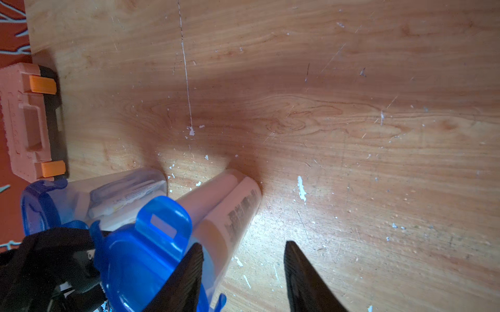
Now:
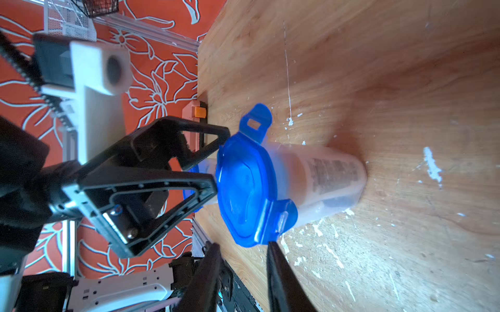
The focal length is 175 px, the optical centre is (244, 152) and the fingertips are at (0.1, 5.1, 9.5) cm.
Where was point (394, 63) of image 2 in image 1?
[283, 103]
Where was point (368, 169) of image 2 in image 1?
[262, 189]
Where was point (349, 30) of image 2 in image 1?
[250, 54]
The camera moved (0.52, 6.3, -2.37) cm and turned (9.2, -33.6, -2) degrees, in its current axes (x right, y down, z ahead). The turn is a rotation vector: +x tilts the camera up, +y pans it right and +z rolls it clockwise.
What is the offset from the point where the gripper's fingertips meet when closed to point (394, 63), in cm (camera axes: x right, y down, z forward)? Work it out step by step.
In image 1: (283, 103)
Lens distortion: small
Without the rotation = (283, 103) rotated by (-9.2, 33.6, 2) degrees = (423, 124)
Shift in y = 124 - 63 = 61 px
Pixels from centre = 124 - 152 = -28 px
Depth = (focal length * move down - pixels from centre * move ahead) / shift = (175 * 6.3 - (-28) * (-2.37)) / 61 = (1102.5 - 66.36) / 61 = 1036.14 / 61 = 17.0 cm
Right of the camera ≈ 14.6 cm
Down from the camera ≈ -8.0 cm
From the fingertips = (right, down, depth) - fingertips = (14.6, -8.0, 17.0) - (0.1, 5.1, 9.5) = (14.5, -13.1, 7.5) cm
Would closing now pinch that exact spot? no
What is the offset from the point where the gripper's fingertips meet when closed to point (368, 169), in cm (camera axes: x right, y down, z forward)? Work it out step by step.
In image 1: (262, 189)
Lens distortion: small
Without the rotation = (262, 189) rotated by (-9.2, 33.6, 2) degrees = (391, 240)
Shift in y = 240 - 169 = 71 px
Pixels from centre = 240 - 152 = 88 px
Depth = (focal length * move down - pixels from centre * move ahead) / shift = (175 * 6.3 - 88 * (-2.37)) / 71 = (1102.5 - (-208.56)) / 71 = 1311.06 / 71 = 18.5 cm
Right of the camera = (x - centre x) * depth / focal length = (368 - 244) * 18.5 / 175 = 13.1 cm
Down from the camera = (y - centre y) * depth / focal length = (169 - 152) * 18.5 / 175 = 1.8 cm
From the fingertips = (right, down, depth) - fingertips = (13.1, 1.8, 18.5) - (0.1, 5.1, 9.5) = (13.0, -3.3, 9.0) cm
Would closing now pinch that exact spot? no
